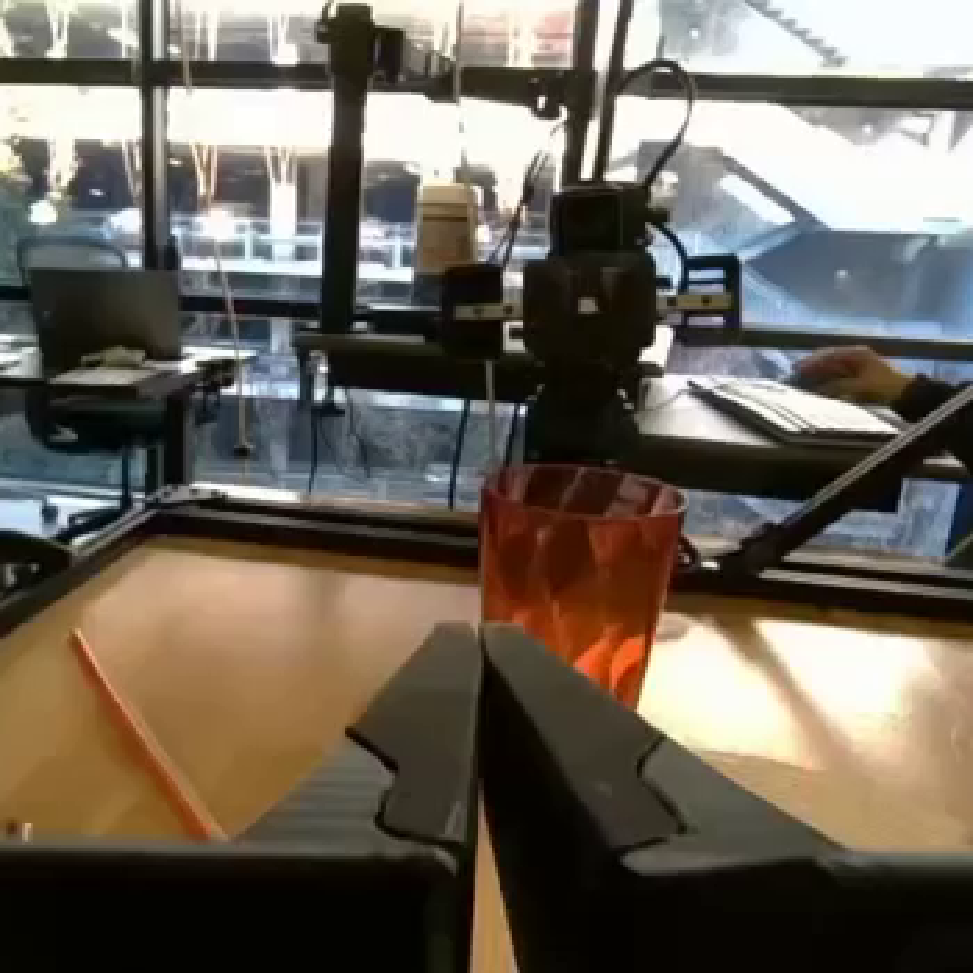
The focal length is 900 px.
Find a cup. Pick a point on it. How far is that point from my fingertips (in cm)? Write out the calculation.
Where the fingertips would meet: at (458, 666), depth ~ 11.0 cm
Cup: at (579, 526), depth ~ 40.0 cm
Forward = object depth - fingertip depth = 40.0 - 11.0 = 29.0 cm
Right of the fingertips ~ 8.1 cm
Down from the fingertips ~ -1.1 cm
Straight-line distance = sqrt(forward**2 + right**2 + down**2) = sqrt(29.0**2 + 8.1**2 + (-1.1)**2) = 30.1 cm
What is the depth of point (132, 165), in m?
3.319
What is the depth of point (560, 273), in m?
0.554
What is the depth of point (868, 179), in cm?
285.2
